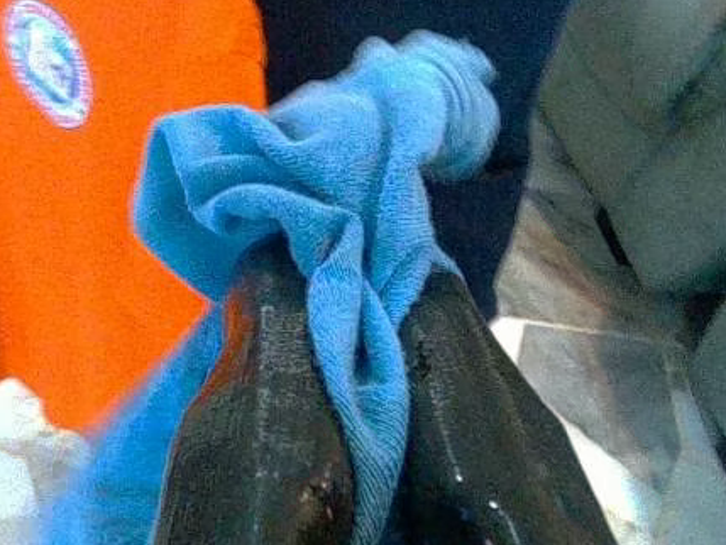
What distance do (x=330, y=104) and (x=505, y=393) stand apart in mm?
46

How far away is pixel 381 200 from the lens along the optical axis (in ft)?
0.270

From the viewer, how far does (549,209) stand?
1.135m

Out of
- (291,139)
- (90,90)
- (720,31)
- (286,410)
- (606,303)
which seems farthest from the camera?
(606,303)

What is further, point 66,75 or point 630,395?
point 630,395

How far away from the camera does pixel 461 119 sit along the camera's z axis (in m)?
0.096

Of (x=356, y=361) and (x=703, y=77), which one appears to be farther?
(x=703, y=77)

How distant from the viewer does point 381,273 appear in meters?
0.077

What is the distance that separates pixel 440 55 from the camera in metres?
0.108

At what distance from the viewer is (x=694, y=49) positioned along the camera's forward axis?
0.842 metres

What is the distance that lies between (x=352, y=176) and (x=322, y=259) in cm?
1.4

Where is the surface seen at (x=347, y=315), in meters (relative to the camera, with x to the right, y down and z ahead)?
(-0.002, 0.004, 0.068)

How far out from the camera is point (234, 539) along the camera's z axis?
2.15 inches

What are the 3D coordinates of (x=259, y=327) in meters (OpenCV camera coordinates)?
(-0.010, 0.005, 0.068)

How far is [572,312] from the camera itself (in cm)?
101.0

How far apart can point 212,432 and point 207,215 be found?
3.7 centimetres

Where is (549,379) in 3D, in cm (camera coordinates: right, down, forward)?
(24.1, 14.0, 92.8)

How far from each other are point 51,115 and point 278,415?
346 mm

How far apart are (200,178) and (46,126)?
1.030 feet

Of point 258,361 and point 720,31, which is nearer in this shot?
point 258,361

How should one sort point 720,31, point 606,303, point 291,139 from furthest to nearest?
1. point 606,303
2. point 720,31
3. point 291,139

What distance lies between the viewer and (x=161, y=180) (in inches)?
3.93
